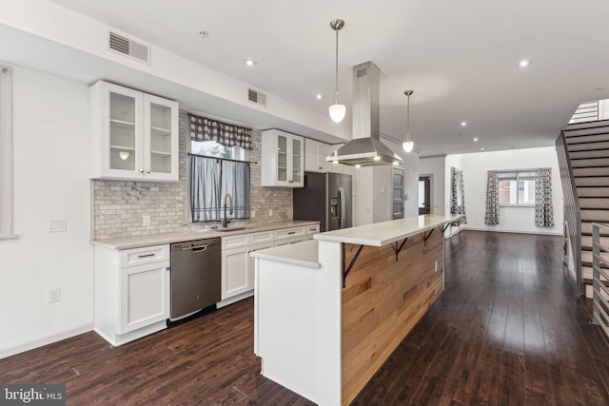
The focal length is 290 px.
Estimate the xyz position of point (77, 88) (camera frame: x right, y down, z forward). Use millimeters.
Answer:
(-2188, -1101, 2760)

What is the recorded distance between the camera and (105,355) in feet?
7.88

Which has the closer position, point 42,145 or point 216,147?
point 42,145

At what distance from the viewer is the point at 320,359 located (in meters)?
1.80

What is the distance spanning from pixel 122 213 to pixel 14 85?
1367 millimetres

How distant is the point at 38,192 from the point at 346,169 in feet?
15.2

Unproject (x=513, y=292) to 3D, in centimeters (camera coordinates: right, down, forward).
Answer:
(286, 123, 393)

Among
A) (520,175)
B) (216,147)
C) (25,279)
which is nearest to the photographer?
(25,279)

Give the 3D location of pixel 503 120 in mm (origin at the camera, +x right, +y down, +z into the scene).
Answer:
(3490, -1449, 5012)

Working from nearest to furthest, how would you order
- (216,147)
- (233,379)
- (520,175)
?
(233,379), (216,147), (520,175)

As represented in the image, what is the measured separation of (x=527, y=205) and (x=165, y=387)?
38.1 ft

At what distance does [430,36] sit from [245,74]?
73.0 inches

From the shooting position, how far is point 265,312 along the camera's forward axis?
2111mm

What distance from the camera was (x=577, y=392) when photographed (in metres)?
1.93

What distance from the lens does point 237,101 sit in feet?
10.9

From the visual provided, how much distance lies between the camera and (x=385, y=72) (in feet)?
10.2

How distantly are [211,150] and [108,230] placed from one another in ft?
5.13

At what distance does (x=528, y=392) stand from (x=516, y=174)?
10.3 meters

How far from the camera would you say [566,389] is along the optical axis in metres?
1.96

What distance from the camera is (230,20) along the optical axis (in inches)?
87.6

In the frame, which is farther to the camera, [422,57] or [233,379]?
[422,57]

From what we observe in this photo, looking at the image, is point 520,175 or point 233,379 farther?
point 520,175

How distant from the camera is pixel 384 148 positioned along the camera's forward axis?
9.41ft
